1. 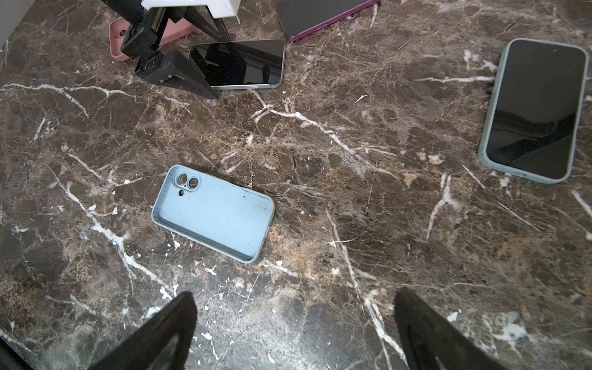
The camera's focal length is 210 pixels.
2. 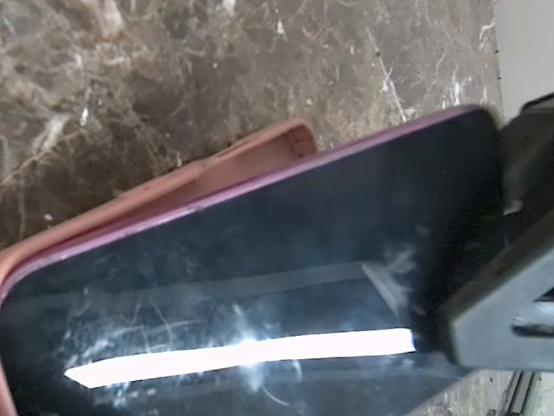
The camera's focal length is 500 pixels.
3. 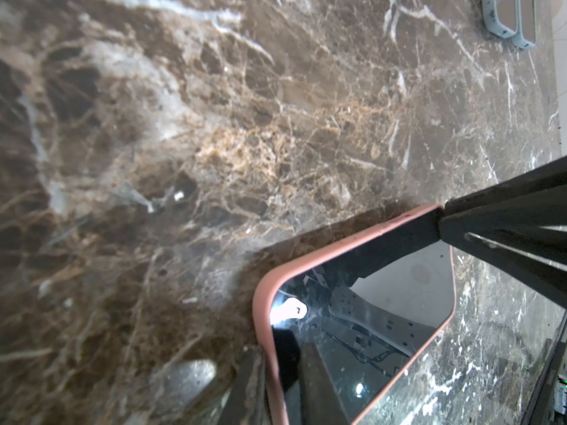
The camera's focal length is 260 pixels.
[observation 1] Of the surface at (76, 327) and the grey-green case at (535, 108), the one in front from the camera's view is the grey-green case at (535, 108).
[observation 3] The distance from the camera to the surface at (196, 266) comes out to nine centimetres.
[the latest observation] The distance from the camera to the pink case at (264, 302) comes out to nine centimetres.
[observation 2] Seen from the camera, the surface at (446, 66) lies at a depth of forty-four centimetres.
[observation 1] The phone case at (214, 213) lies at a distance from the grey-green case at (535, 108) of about thirty-seven centimetres.
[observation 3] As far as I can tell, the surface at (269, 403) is ten centimetres from the camera.
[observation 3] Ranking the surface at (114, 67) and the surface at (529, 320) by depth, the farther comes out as the surface at (529, 320).
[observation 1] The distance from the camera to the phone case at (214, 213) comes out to twenty-five centimetres.
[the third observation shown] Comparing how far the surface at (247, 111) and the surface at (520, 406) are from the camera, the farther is the surface at (520, 406).
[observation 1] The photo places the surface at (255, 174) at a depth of twenty-six centimetres.
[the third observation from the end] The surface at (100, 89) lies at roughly thirty-four centimetres from the camera.
